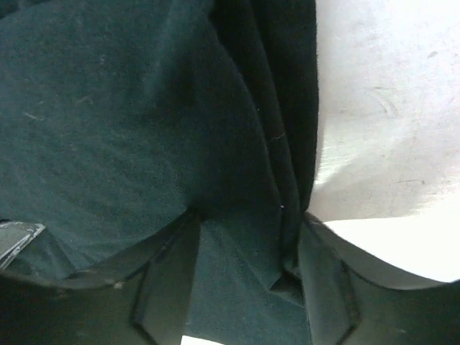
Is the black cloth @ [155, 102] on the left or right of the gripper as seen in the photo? left
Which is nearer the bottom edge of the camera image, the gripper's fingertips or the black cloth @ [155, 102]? the gripper's fingertips
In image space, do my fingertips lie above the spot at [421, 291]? yes
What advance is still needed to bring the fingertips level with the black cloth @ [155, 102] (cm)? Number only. 1.1
